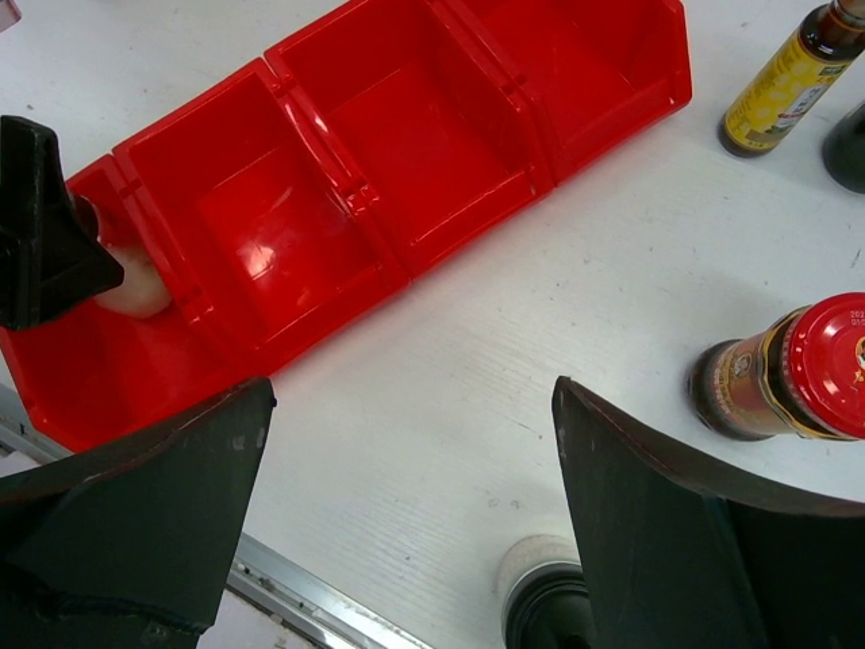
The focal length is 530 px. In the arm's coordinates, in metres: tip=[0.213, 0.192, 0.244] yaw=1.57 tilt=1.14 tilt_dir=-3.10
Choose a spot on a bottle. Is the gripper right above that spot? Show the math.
Bottle: pixel (827, 41)
Going straight down, the gripper lands at: (458, 437)
Gap right in the picture ≈ 0.213 m
Gap up in the picture ≈ 0.208 m
Picture right, in the arm's axes = (cos(yaw), sin(yaw)) = (cos(1.57), sin(1.57)) = (0.001, 1.000)
Picture up, in the arm's axes = (-sin(yaw), cos(yaw)) = (-1.000, 0.001)
Move = gap right × picture right + gap up × picture up = 0.213 × (0.001, 1.000) + 0.208 × (-1.000, 0.001) = (-0.208, 0.213) m
New position = tip + move = (0.213, 0.192) + (-0.208, 0.213) = (0.005, 0.405) m
Distance to move = √((-0.208)² + 0.213²) = 0.298 m
Lined up (within 0.02 m)? 0.298 ≥ 0.02, so no
